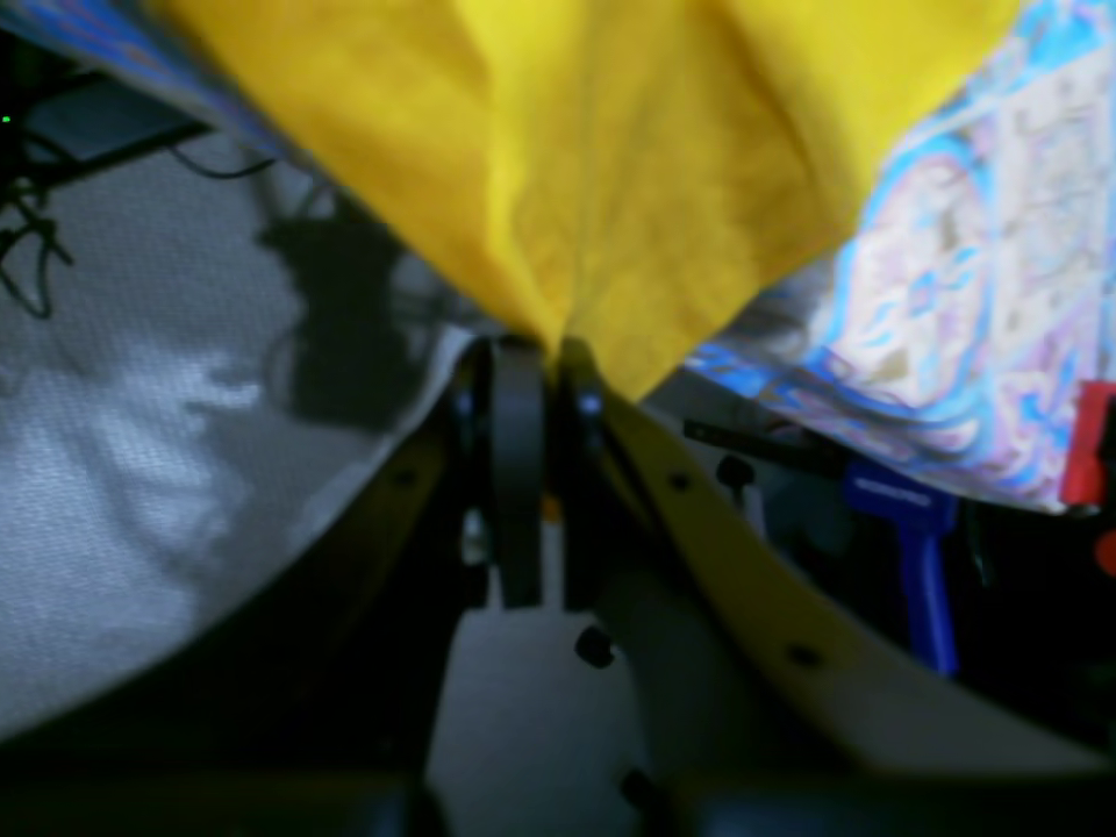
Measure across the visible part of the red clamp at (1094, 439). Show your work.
Real size ≈ 5.5 cm
Edges: (1082, 505), (1105, 381)
Size in the image = √((1105 − 1082)² + (505 − 381)²) = 126 px
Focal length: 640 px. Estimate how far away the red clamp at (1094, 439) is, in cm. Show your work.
Depth = focal length × real size ÷ size in the image = 640 × 5.5 ÷ 126 = 27.9 cm
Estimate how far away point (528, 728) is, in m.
1.076
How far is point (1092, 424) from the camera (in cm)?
27.6
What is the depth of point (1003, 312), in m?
0.225
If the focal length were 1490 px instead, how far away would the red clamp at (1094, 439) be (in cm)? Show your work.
Depth = focal length × real size ÷ size in the image = 1490 × 5.5 ÷ 126 = 65.0 cm
